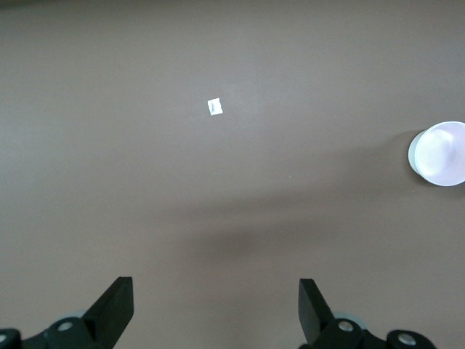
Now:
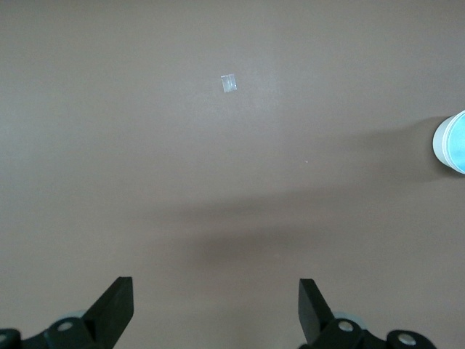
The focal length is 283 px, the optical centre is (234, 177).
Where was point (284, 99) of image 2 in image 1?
[267, 120]
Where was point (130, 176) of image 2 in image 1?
[127, 195]
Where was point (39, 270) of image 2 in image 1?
[47, 285]
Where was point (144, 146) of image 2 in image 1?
[139, 167]
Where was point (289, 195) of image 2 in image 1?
[276, 208]
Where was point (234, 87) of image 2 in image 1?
[220, 110]
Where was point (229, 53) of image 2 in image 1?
[214, 79]
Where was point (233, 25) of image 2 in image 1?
[216, 53]
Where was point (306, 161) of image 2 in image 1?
[290, 176]
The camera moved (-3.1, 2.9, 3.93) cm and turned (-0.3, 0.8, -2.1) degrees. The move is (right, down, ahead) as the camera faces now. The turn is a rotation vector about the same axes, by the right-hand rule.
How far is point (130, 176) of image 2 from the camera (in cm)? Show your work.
Same point in image 1: (127, 195)
Lens distortion: small
With the camera's turn undone = (127, 195) rotated by (0.3, -0.8, 2.1) degrees = (122, 190)
Disparity in y = 190 - 176 = 14 px
Pixels from centre = 190 - 177 = 13 px
Depth = (focal length * move down - pixels from centre * move ahead) / disparity = (283 * 2.9 - 13 * 3.93) / 14 = (820.7 - 51.09) / 14 = 769.61 / 14 = 55.0 cm
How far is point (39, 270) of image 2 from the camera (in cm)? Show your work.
Same point in image 1: (47, 285)
Lens distortion: small
With the camera's turn undone = (47, 285) rotated by (0.3, -0.8, 2.1) degrees = (38, 277)
Disparity in y = 277 - 270 = 7 px, too small to triangulate
Depth ~ 58.8 cm
